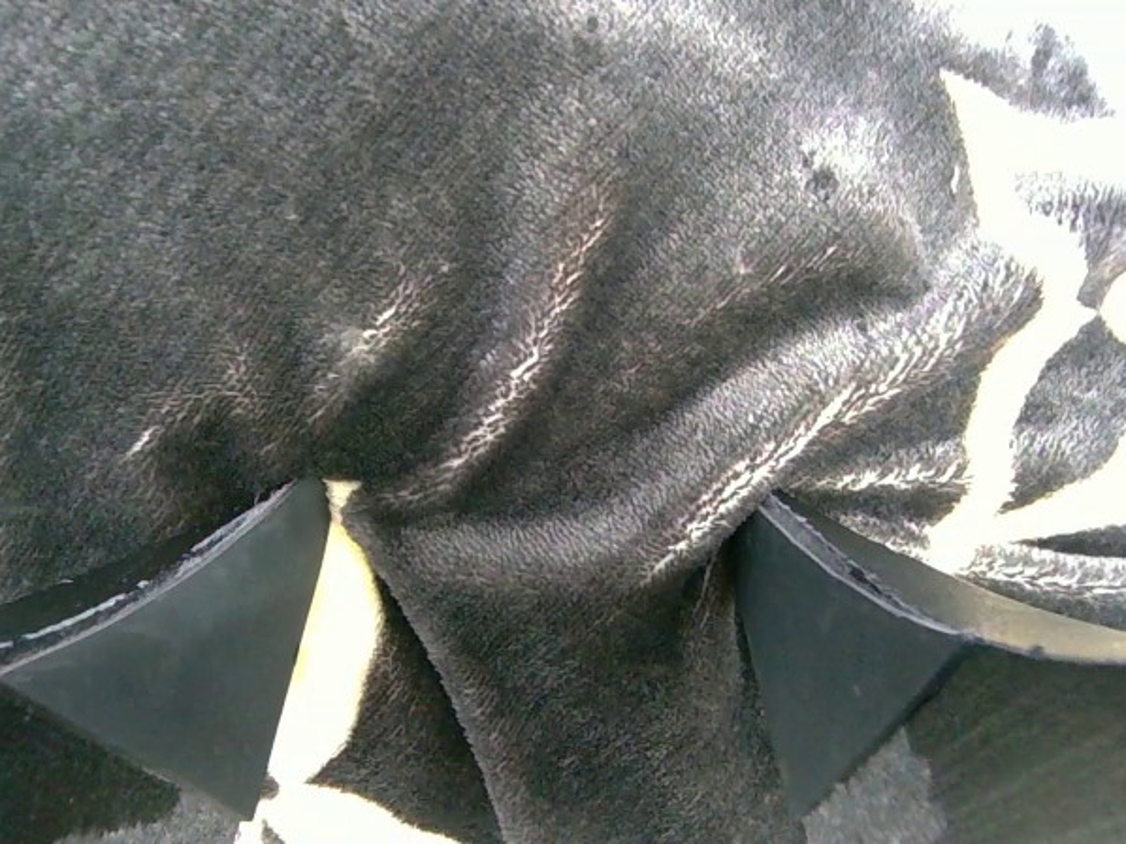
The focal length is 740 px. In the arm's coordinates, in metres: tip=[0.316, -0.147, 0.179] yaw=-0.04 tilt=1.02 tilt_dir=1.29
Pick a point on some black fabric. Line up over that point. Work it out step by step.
Black fabric: at (575, 279)
Where the gripper would land: (526, 485)
Error right in the picture: about -0.004 m
Error up in the picture: about 0.034 m
Picture right, in the arm's axes = (cos(yaw), sin(yaw)) = (cos(-0.04), sin(-0.04)) = (0.999, -0.040)
Picture up, in the arm's axes = (-sin(yaw), cos(yaw)) = (0.040, 0.999)
Move = error right * picture right + error up * picture up = -0.004 * (0.999, -0.040) + 0.034 * (0.040, 0.999) = (-0.003, 0.034) m
Target = tip + move = (0.316, -0.147) + (-0.003, 0.034) = (0.313, -0.113) m
Distance to move = sqrt((-0.003)^2 + 0.034^2) = 0.034 m
Lined up before moving (within 0.02 m)? 0.034 >= 0.02, so no
